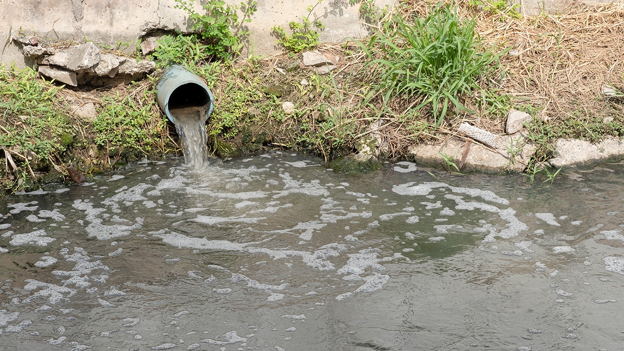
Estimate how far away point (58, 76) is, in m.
5.316
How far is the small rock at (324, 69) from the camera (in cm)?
587.5
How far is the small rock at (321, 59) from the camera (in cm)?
589.5
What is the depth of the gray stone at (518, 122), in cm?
518.8
